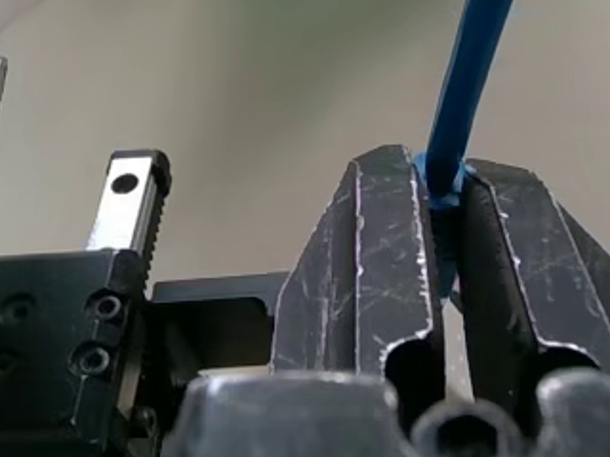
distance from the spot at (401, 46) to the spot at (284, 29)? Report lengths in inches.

The distance is about 2.3 in.

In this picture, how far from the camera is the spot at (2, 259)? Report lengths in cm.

I'd estimate 13.5 cm.

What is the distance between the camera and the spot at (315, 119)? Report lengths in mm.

That's 220 mm.

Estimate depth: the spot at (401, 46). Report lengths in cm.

20.3 cm from the camera.

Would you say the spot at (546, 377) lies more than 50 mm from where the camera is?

yes

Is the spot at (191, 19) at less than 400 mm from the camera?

yes

